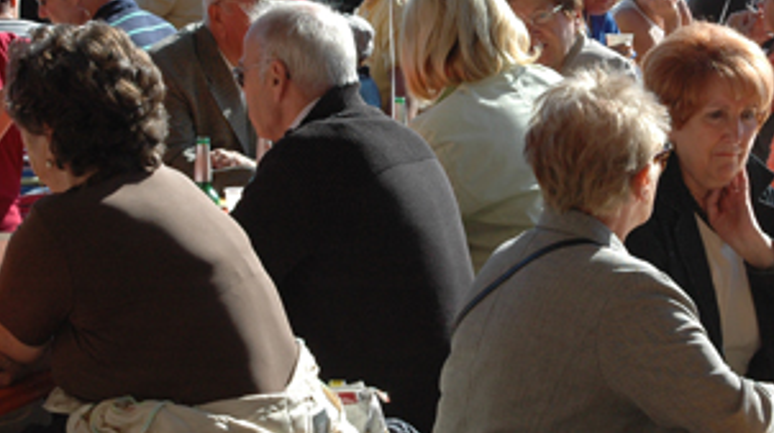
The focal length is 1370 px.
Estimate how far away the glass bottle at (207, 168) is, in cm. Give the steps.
Opposite edges: (202, 137), (216, 204)
Actual size: about 19.0 cm
Apparent size = sqrt((216 - 202)^2 + (204 - 137)^2) = 68 px
Depth = focal length * actual size / apparent size = 1370 * 19.0 / 68 = 382.8 cm
